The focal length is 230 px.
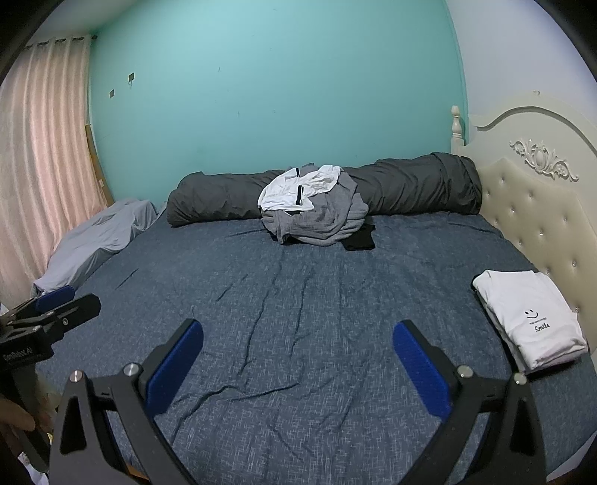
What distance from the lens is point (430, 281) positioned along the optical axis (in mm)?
620

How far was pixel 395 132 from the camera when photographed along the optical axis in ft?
3.513

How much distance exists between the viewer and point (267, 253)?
0.875 m

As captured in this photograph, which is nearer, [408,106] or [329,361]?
[329,361]

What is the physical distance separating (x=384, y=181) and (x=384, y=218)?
181mm

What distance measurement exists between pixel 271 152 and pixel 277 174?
0.527 ft

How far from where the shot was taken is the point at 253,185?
3.774 ft

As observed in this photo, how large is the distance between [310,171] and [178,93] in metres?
1.042

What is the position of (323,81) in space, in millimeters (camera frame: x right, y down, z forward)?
(131, -955, 977)

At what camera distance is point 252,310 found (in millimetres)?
620

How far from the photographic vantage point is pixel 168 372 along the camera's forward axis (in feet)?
0.243

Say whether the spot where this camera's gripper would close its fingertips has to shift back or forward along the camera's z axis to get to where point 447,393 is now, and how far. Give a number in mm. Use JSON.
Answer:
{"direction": "back", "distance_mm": 72}

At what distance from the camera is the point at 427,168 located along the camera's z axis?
3.075 ft

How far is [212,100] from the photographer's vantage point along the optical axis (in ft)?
3.549

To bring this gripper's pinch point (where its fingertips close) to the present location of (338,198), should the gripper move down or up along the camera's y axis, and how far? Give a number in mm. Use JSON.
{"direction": "up", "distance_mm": 297}

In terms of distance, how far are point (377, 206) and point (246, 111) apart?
2.991ft

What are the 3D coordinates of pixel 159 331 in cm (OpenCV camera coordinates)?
(-41.1, 21.8, 55.6)

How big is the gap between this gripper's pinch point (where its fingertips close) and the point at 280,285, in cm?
57.9

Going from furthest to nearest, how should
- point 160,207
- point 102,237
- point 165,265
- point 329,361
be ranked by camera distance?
point 160,207, point 102,237, point 165,265, point 329,361

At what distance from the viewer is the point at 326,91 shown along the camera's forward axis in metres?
1.010

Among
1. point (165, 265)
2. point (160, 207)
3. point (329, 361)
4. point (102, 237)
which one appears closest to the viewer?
point (329, 361)

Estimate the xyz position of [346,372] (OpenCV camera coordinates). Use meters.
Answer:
(0.100, 0.245, 0.437)

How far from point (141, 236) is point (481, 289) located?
5.299 ft

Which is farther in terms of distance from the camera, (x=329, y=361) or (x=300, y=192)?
(x=300, y=192)

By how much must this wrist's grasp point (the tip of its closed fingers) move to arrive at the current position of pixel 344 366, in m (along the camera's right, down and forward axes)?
(0.095, 0.201, 0.320)

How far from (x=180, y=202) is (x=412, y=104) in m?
1.400

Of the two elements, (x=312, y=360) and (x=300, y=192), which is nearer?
(x=312, y=360)
